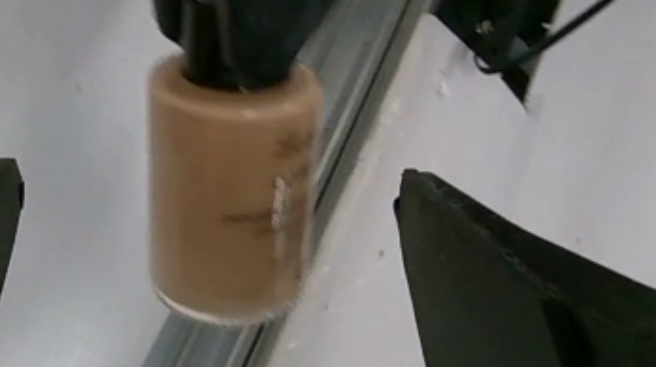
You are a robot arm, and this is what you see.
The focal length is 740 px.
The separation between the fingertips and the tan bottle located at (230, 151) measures 0.009 meters.
